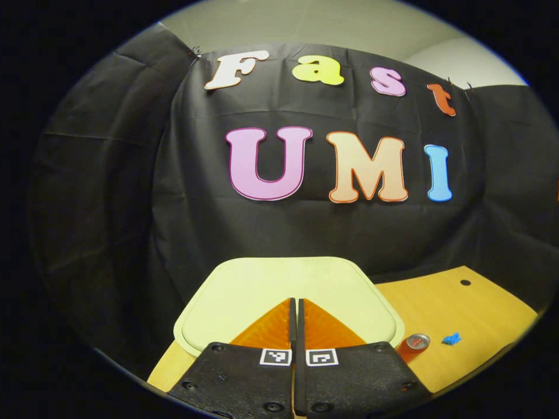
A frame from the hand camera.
Q: The surface at 391,169 is how far from the camera? (in m) Number only.
A: 0.579
Q: Quick sanity check: the surface at 318,216 more than 1.5 m out from the camera? (Y/N)
A: N
Q: Range to the surface at 161,155? (in m) Number only.
A: 0.603
Q: In this image, is the surface at 180,115 over 0.3 m away from the camera? (Y/N)
A: Y
Q: Determine the distance from the surface at 161,155 to the surface at 180,115. (in m) Number only.
A: 0.209
Q: depth from camera for the surface at 400,151
(in m) Number only.
A: 0.567
